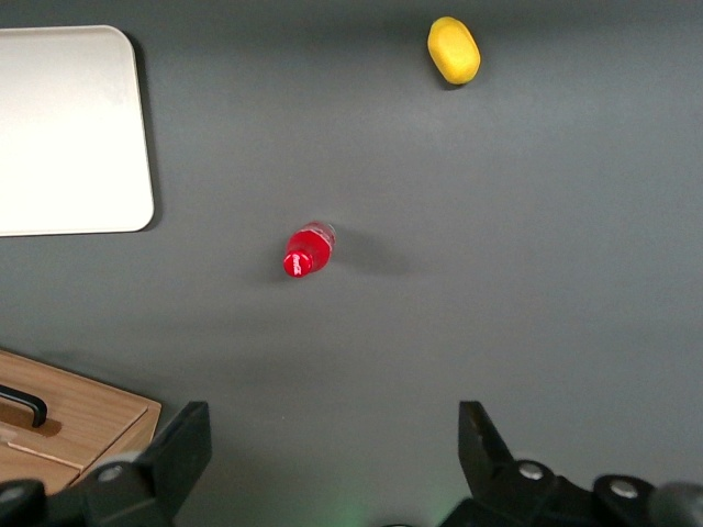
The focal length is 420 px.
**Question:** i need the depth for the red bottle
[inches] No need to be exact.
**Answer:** roughly 17 inches

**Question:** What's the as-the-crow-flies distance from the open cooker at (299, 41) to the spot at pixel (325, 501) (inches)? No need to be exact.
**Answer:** No open cooker in view, so I can't say.

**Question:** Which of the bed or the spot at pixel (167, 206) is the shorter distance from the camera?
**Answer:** I'd need a view that shows the bed, and this one doesn't.

